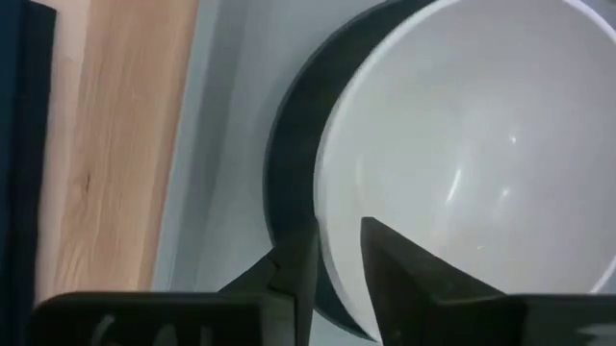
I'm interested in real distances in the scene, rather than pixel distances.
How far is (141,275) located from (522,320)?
197 mm

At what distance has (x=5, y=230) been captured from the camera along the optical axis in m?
0.161

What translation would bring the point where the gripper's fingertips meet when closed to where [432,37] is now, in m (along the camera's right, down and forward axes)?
(0.036, -0.070, 0.008)

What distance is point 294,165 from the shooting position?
6.26 inches

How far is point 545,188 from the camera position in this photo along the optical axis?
6.18 inches

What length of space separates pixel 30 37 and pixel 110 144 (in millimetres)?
59

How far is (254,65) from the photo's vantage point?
0.565 feet

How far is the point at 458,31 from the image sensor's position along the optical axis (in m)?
0.119

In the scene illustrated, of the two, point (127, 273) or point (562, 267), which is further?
point (127, 273)

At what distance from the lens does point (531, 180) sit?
160 millimetres

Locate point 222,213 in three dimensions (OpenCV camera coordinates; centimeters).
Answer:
(-5.1, 2.3, 18.3)

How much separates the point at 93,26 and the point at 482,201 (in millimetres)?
224

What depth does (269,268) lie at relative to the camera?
2.65 inches

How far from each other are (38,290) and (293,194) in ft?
0.509

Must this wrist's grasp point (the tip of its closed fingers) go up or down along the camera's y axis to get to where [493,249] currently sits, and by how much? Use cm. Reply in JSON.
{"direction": "down", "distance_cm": 2.1}

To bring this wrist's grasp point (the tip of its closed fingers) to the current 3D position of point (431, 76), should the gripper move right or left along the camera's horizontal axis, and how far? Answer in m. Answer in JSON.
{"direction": "right", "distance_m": 0.046}

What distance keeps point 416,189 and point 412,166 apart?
0.53 inches

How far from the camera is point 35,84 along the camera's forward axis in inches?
6.03

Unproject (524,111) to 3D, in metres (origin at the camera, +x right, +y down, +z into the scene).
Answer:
(0.106, -0.032, 0.152)

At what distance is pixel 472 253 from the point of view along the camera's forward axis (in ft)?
0.544

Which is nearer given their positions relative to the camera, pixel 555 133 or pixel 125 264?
pixel 555 133

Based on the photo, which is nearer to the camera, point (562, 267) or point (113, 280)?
point (562, 267)

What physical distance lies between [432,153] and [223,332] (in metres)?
0.159

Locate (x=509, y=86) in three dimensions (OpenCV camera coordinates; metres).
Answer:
(0.095, -0.042, 0.146)

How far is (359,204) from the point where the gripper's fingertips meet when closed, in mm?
56
